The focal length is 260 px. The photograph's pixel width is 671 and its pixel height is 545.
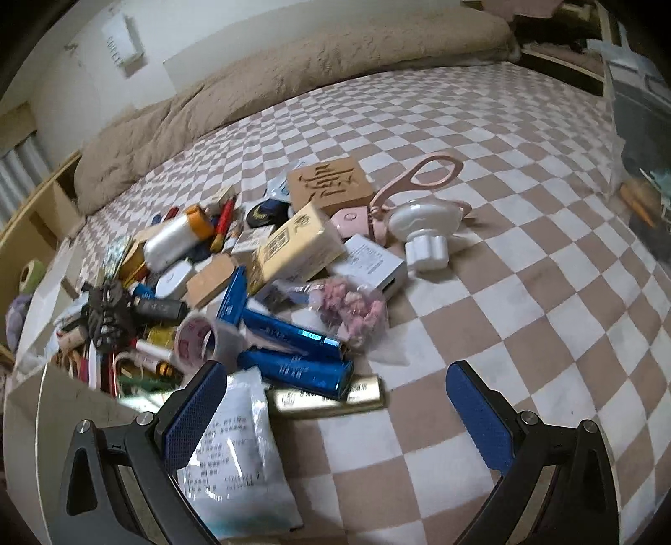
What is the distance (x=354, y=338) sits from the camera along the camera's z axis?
148 millimetres

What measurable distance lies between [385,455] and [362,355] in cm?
6.2

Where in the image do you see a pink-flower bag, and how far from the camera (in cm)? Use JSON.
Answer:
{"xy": [352, 308], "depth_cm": 15.0}

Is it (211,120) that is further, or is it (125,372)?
(211,120)

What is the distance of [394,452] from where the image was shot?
0.113m

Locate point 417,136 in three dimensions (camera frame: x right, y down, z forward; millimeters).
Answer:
(110, -211, 301)

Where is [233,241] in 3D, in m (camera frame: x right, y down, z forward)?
(-0.109, -0.049, 0.251)

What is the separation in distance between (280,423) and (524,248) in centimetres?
21.1

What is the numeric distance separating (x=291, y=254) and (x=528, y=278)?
0.542 ft

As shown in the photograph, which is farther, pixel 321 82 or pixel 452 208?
pixel 321 82

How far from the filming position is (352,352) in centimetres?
15.4

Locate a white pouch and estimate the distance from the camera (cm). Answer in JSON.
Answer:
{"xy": [235, 453], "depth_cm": 10.6}

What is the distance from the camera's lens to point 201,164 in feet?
1.587

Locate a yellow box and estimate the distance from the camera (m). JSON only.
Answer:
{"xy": [298, 247], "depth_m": 0.164}

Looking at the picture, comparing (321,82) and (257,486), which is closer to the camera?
(257,486)

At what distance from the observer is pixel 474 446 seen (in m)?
0.101

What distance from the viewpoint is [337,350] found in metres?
0.139

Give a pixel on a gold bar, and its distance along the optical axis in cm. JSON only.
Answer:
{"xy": [326, 403], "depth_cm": 13.3}

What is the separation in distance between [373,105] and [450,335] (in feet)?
1.598

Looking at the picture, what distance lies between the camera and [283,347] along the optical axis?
0.166 metres

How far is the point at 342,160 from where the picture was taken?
9.53 inches
